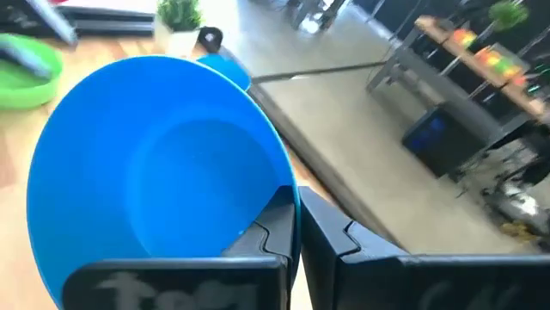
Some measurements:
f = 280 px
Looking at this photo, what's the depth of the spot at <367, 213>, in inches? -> approx. 75.6 in
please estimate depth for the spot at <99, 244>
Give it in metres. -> approx. 0.135 m
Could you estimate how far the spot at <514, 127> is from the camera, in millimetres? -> approx. 2427 mm
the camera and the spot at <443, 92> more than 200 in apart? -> nope
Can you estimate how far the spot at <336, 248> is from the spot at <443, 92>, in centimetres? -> approx. 302.9 cm
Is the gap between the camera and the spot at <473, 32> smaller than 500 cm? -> yep
